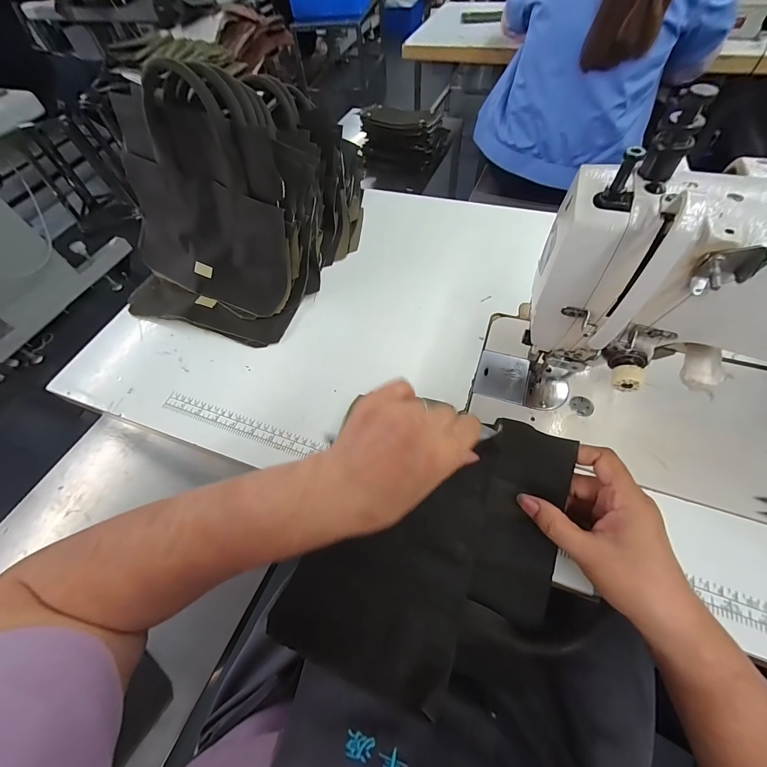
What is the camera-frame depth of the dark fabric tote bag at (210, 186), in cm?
42.8
